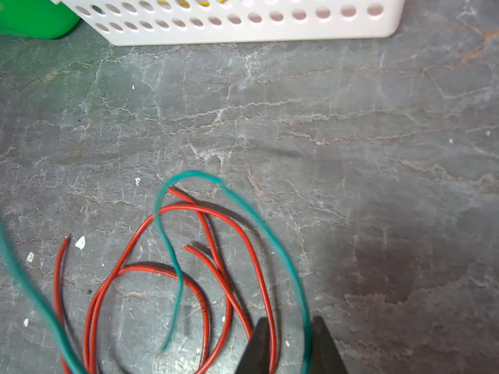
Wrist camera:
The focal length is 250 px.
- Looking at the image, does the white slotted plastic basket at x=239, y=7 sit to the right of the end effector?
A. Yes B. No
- B.
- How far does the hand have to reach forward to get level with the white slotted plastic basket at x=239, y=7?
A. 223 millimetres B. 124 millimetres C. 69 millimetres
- B.
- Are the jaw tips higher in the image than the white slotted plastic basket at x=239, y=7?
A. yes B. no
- B.
